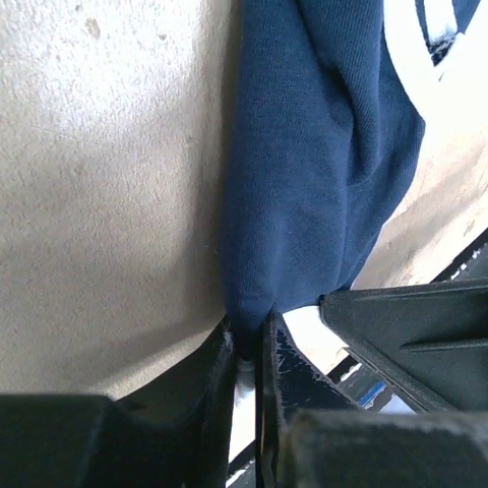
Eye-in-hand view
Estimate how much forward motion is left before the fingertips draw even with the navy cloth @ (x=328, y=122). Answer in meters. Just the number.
0.023
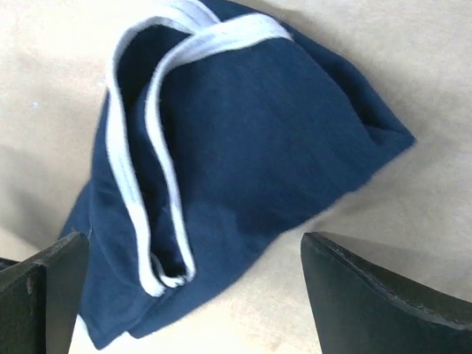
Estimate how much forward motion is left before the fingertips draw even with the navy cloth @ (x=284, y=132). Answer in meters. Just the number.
0.010
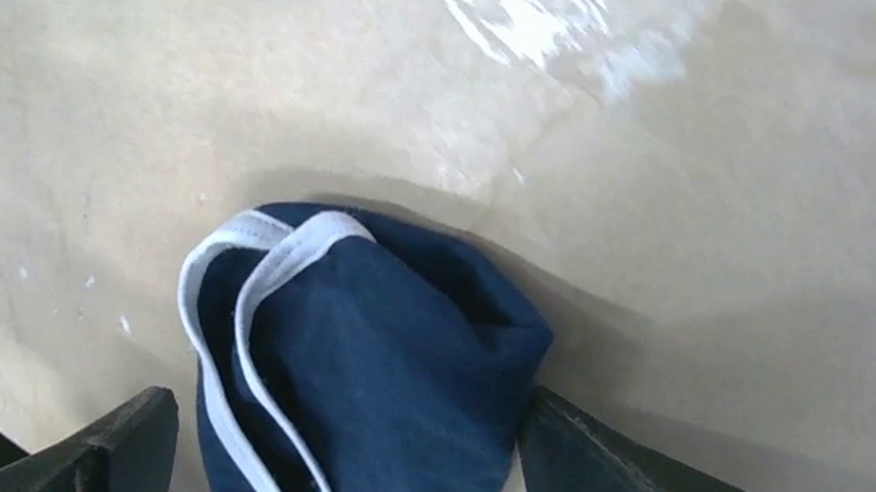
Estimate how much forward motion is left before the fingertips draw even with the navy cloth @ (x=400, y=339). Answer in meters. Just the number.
0.008
